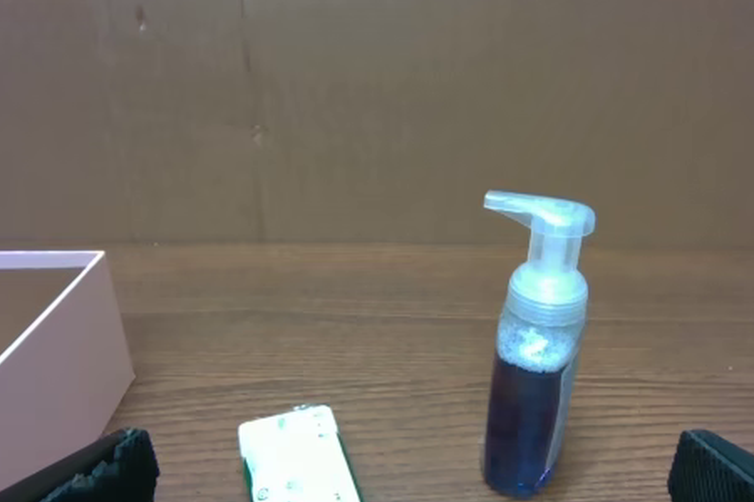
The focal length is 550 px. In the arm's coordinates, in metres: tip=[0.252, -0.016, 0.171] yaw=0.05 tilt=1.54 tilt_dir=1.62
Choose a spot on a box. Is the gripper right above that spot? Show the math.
Box: at (2, 365)
Going straight down, the gripper lands: below the picture
Error right in the picture ≈ -0.186 m
Error up in the picture ≈ 0.133 m
Picture right, in the arm's axes = (cos(yaw), sin(yaw)) = (cos(0.05), sin(0.05)) = (0.999, 0.050)
Picture up, in the arm's axes = (-sin(yaw), cos(yaw)) = (-0.050, 0.999)
Move = error right * picture right + error up * picture up = -0.186 * (0.999, 0.050) + 0.133 * (-0.050, 0.999) = (-0.192, 0.124) m
Target = tip + move = (0.252, -0.016) + (-0.192, 0.124) = (0.060, 0.108) m
Distance to move = sqrt((-0.192)^2 + 0.124^2) = 0.229 m
Lined up (within 0.02 m)? 0.229 >= 0.02, so no
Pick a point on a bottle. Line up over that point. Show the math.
Bottle: at (542, 317)
Going straight down, the gripper lands: below the picture
Error right in the picture ≈ 0.073 m
Error up in the picture ≈ 0.170 m
Picture right, in the arm's axes = (cos(yaw), sin(yaw)) = (cos(0.05), sin(0.05)) = (0.999, 0.050)
Picture up, in the arm's axes = (-sin(yaw), cos(yaw)) = (-0.050, 0.999)
Move = error right * picture right + error up * picture up = 0.073 * (0.999, 0.050) + 0.170 * (-0.050, 0.999) = (0.064, 0.173) m
Target = tip + move = (0.252, -0.016) + (0.064, 0.173) = (0.316, 0.157) m
Distance to move = sqrt(0.064^2 + 0.173^2) = 0.184 m
Lined up to begin with (within 0.02 m)? 0.184 >= 0.02, so no
